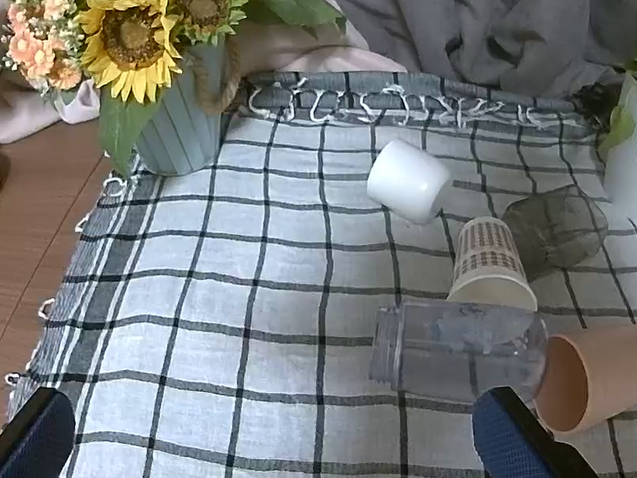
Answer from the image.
Q1. If objects were handed over in order from the top of the image to the bottom, which of the patterned paper cup located at <490, 262> or the white cup located at <408, 183> would be handed over last?
A1. the patterned paper cup

Q2. If the arm is centered on the patterned paper cup located at <490, 262> and needs to be centered on the brown paper cup located at <608, 377>, does it move right or left in the camera view?
A2. right

Q3. Which way, left or right in the camera's view, would the patterned paper cup located at <490, 262> move if kicked on the side turned away from the sunflower vase?
A3. left

Q4. Suppose the image is mirrored across its horizontal midline. Is the brown paper cup located at <608, 377> then right or left of centre?
A4. right

